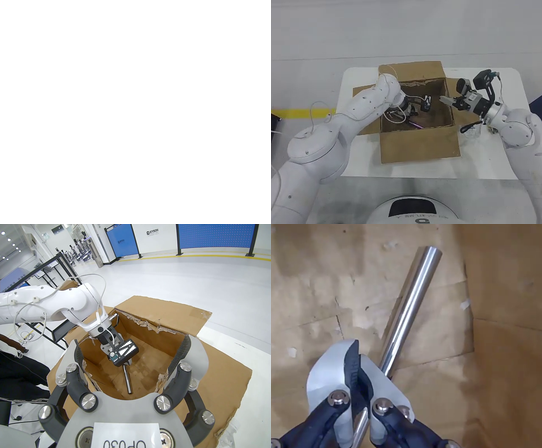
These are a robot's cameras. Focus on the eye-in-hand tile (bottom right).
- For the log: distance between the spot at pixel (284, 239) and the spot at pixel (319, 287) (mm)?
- roughly 156 millimetres
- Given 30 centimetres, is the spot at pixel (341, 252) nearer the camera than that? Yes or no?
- no
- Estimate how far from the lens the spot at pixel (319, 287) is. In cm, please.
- roughly 51.5 centimetres
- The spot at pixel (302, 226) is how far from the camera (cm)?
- roughly 47.5 centimetres
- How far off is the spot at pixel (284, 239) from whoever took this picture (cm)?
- roughly 46.9 centimetres
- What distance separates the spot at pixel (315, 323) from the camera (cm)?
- roughly 52.9 centimetres
